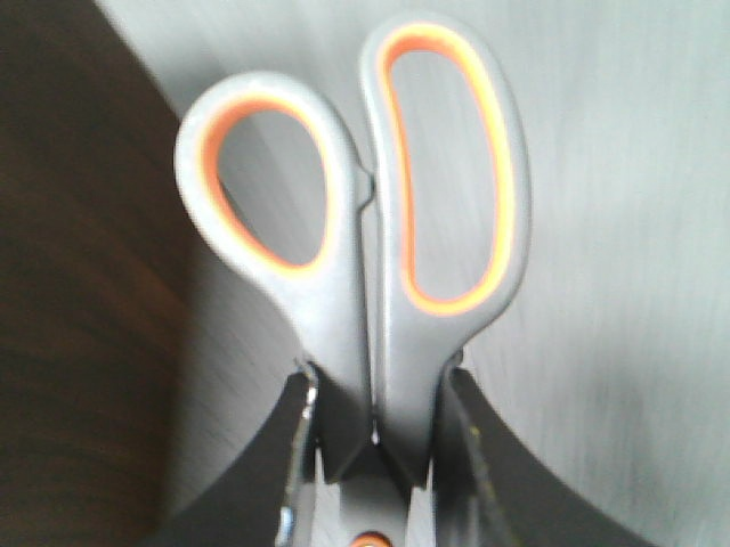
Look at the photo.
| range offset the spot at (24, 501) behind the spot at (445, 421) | 10.7 cm |
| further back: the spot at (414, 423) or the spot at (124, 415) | the spot at (124, 415) |
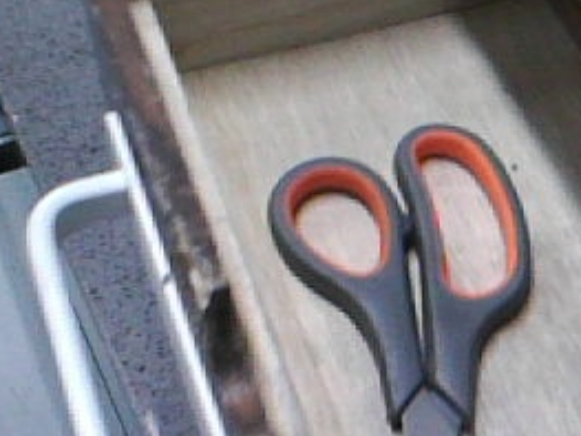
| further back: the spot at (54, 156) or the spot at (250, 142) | the spot at (54, 156) |
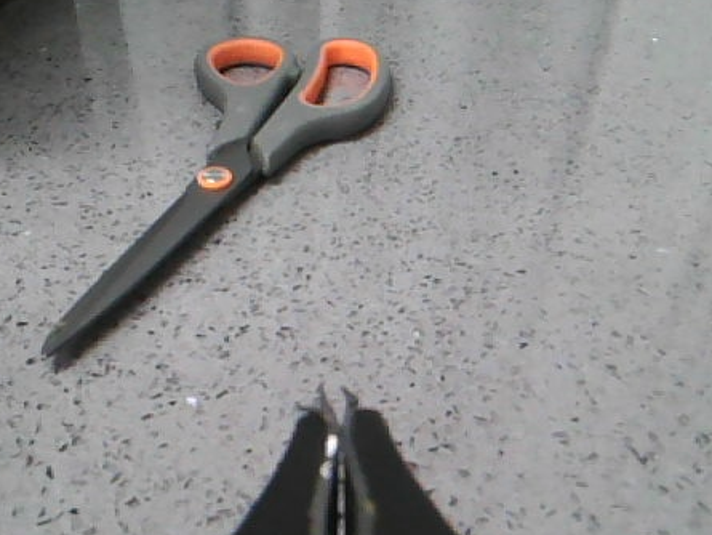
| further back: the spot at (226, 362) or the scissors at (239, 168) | the scissors at (239, 168) |
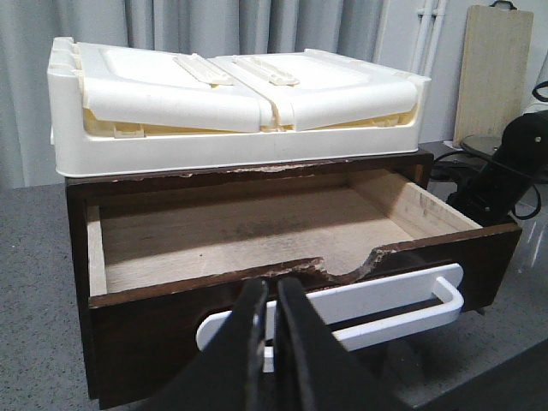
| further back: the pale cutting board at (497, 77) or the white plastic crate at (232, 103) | the pale cutting board |
